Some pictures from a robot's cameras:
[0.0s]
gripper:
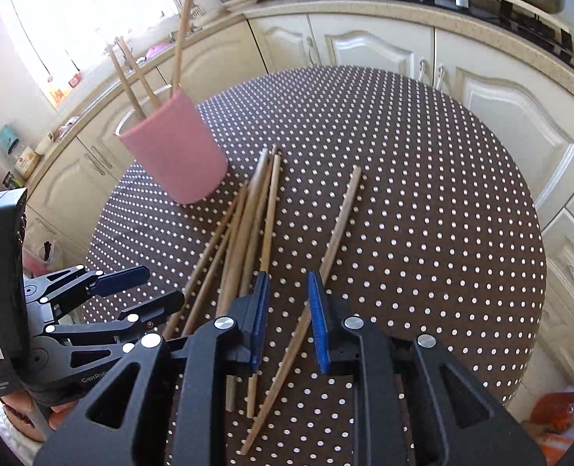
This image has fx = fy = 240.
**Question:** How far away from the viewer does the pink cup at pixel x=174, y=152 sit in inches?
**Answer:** 7.8 inches

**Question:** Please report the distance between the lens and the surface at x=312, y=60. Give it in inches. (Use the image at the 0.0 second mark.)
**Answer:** 26.6 inches

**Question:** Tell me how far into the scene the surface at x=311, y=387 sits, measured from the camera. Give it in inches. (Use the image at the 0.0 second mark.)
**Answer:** 5.4 inches

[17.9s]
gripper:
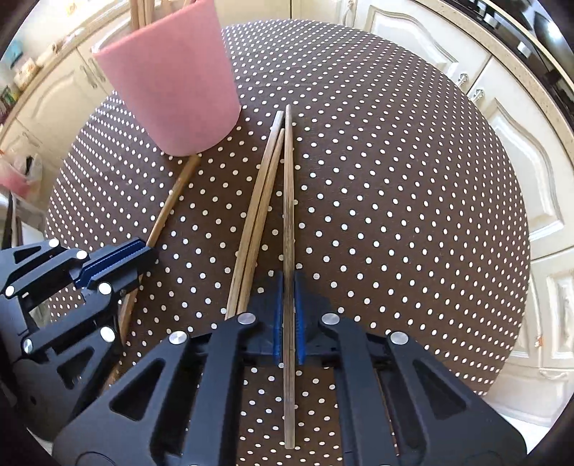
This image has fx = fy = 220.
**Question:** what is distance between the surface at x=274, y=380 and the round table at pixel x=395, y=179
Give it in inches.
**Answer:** 6.2 inches

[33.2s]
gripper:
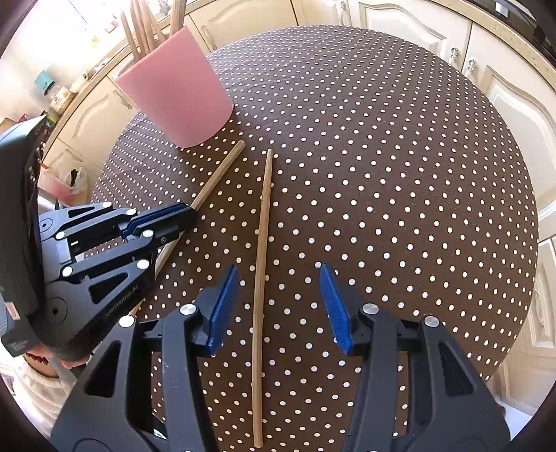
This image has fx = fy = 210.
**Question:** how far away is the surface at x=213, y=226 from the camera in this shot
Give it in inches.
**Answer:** 6.7 inches

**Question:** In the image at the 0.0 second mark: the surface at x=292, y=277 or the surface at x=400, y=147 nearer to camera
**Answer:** The surface at x=292, y=277

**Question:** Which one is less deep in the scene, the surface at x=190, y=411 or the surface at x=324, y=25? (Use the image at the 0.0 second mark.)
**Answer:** The surface at x=190, y=411

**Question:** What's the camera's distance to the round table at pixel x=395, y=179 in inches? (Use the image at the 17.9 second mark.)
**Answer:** 5.7 inches

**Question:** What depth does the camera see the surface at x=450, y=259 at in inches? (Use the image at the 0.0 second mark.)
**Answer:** 6.0 inches

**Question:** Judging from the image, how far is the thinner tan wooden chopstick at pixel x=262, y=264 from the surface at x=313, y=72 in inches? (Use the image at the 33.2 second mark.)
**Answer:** 8.7 inches

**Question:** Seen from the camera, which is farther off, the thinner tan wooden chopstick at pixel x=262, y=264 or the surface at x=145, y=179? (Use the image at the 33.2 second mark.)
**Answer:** The surface at x=145, y=179

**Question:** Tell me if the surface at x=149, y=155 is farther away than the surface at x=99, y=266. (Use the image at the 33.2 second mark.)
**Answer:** Yes

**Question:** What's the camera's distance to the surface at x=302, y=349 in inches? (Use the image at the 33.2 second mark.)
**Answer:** 4.8 inches

